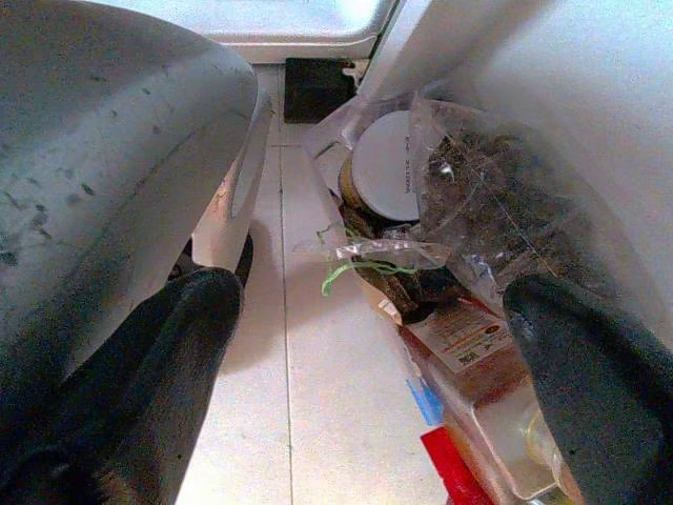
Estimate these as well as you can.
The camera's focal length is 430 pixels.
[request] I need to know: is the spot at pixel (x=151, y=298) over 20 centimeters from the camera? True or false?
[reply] False
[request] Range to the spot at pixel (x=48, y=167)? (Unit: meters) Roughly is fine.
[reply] 0.08 meters.
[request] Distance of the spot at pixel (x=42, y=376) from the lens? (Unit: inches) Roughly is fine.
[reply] I'd say 3 inches.
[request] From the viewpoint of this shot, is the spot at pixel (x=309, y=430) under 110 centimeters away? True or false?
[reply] True
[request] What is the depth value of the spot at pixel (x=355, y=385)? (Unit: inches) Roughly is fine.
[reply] Looks like 22 inches.
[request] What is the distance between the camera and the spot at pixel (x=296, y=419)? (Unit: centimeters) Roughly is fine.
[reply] Estimated at 54 centimeters.
